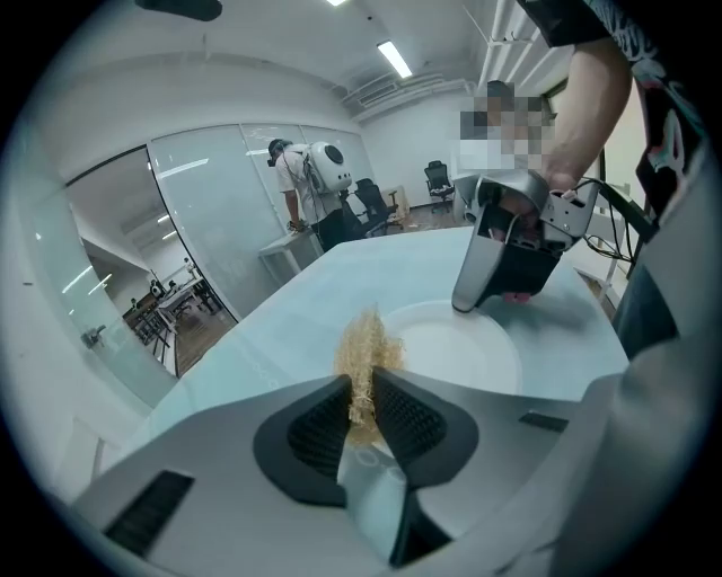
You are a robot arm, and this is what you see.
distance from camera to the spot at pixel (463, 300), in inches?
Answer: The camera is 6.1 inches from the spot at pixel (463, 300).
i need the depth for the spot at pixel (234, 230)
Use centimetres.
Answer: Somewhere near 149.1 centimetres.
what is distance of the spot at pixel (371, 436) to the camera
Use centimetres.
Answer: 9.4 centimetres or so.
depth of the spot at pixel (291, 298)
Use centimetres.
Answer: Somewhere near 35.8 centimetres.
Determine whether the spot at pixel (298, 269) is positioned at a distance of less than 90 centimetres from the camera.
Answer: No.
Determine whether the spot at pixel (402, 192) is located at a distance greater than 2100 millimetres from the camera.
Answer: Yes.
